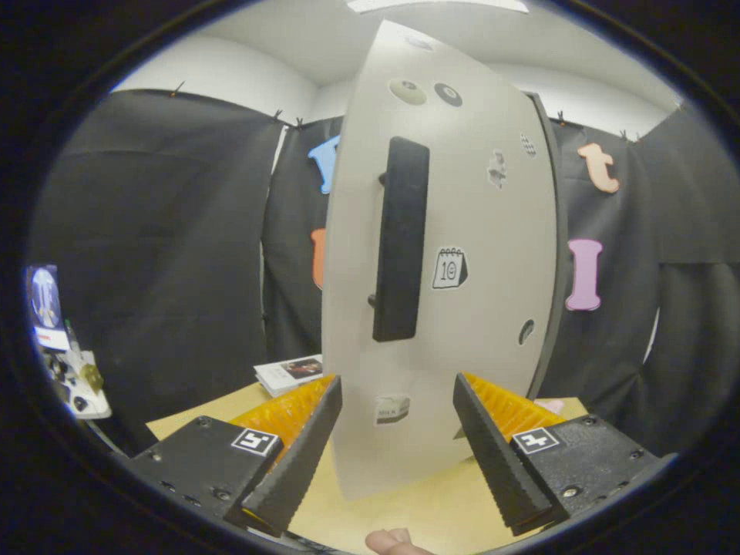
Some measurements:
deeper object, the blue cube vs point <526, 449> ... Blue cube not visible
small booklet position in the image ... <288, 371>
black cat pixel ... Black cat not visible
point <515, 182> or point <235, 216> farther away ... point <235, 216>
